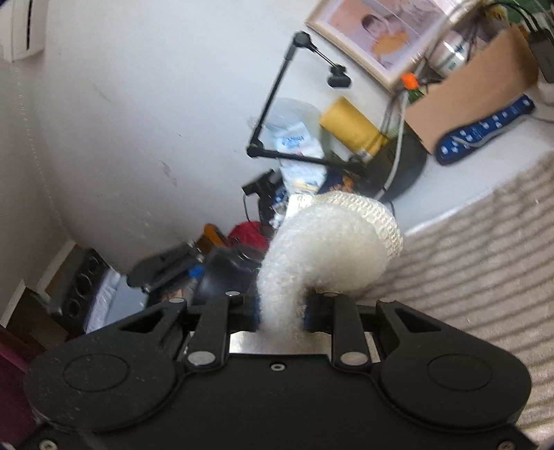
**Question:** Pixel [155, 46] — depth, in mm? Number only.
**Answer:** 542

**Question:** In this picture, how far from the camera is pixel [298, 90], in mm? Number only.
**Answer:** 543

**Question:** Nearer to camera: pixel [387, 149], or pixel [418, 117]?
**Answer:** pixel [418, 117]

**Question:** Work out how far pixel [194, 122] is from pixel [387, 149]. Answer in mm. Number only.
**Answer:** 559

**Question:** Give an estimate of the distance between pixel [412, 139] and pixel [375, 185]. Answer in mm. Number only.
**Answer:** 111

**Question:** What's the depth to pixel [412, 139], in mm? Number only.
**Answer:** 395

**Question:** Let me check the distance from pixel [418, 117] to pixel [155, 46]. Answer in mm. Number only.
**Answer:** 697

